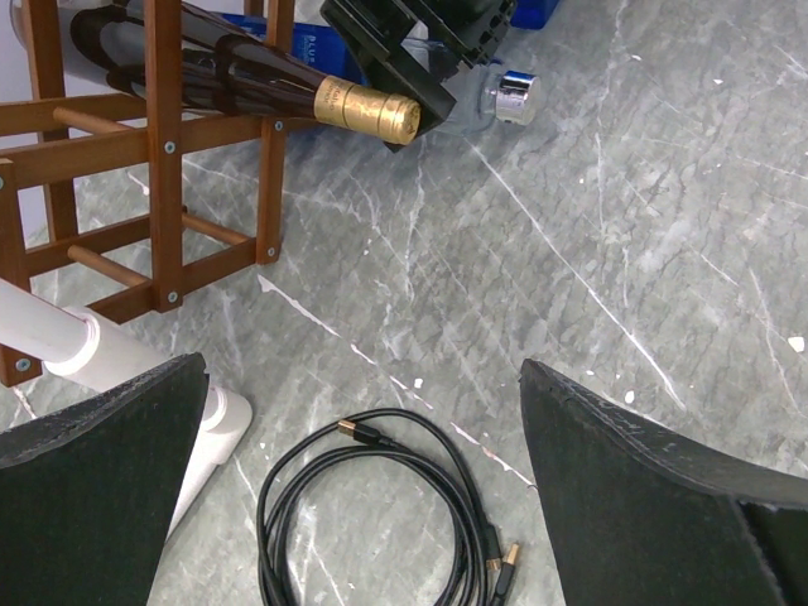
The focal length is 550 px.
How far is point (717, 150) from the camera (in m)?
0.403
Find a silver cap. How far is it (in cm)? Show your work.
Location: (520, 100)
Edge pixels: (498, 93), (541, 103)
Size in pixels = sqrt((541 - 498)^2 + (103 - 93)^2) = 44 px
Real size ≈ 3.2 cm
Depth = focal length * real size / size in pixels = 550 * 3.2 / 44 = 40.0 cm
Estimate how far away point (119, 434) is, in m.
0.101
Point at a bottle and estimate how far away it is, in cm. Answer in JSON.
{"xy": [245, 78], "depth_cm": 36.2}
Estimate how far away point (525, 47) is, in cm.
49.3
